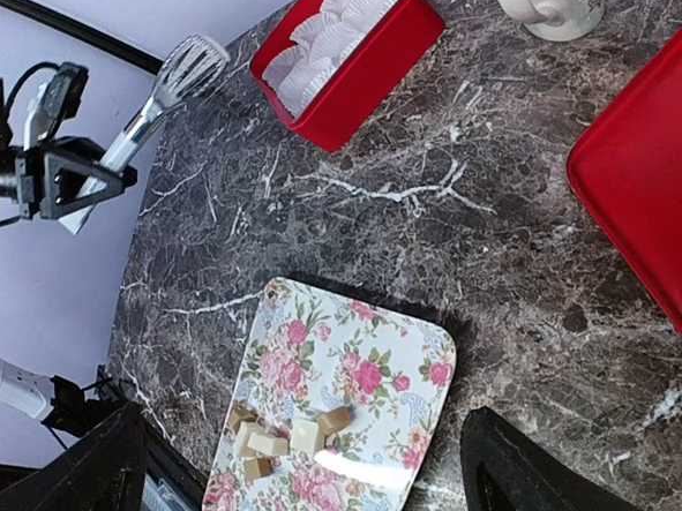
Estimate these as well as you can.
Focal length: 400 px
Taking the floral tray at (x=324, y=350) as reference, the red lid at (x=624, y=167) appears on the right side in the photo.
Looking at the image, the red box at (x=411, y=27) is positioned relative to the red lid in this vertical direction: up.
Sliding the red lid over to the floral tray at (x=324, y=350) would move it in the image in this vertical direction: down.
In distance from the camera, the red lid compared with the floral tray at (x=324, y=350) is closer.
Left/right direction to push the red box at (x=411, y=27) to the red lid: right.
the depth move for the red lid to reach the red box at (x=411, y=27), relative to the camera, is farther
